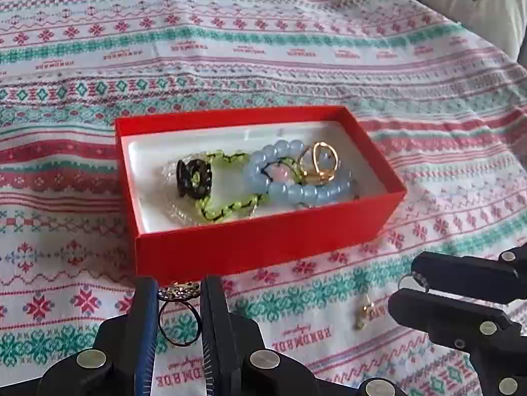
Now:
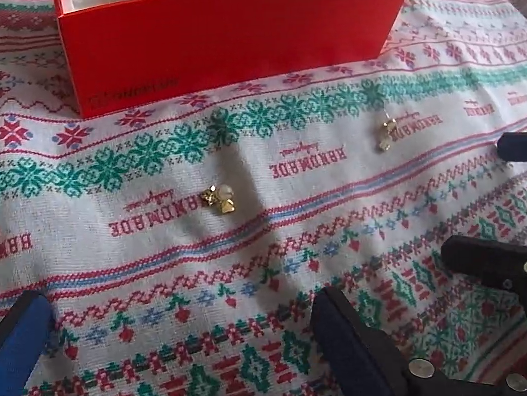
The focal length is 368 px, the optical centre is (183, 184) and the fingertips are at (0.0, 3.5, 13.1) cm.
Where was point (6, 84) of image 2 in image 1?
[79, 254]
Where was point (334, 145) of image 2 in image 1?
[322, 326]
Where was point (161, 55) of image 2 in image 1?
[205, 258]
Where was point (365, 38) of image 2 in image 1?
[364, 232]
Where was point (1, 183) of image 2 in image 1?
[80, 342]
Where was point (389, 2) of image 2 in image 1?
[387, 207]
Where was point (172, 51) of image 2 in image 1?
[213, 256]
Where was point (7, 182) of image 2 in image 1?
[85, 343]
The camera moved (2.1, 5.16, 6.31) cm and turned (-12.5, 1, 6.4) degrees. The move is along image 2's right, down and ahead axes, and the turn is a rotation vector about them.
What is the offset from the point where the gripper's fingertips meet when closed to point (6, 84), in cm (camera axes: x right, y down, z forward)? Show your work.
In image 1: (79, 254)
Lens distortion: too large to triangulate
Depth by eye ≈ 16.3 cm
Right of the camera ≈ -8.8 cm
Down from the camera ≈ -5.0 cm
Offset = (right, down, depth) − fingertips = (-8.8, -5.0, 16.3) − (0.0, 3.5, 13.1) = (-8.8, -8.5, 3.2) cm
Would closing now pinch that exact spot? no
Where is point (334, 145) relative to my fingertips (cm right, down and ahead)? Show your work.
In image 1: (322, 326)
Lens distortion: too large to triangulate
Depth by eye ≈ 16.4 cm
Right of the camera ≈ 7.1 cm
Down from the camera ≈ -1.8 cm
Offset = (right, down, depth) − fingertips = (7.1, -1.8, 16.4) − (0.0, 3.5, 13.1) = (7.1, -5.3, 3.3) cm
Would closing now pinch that exact spot? no
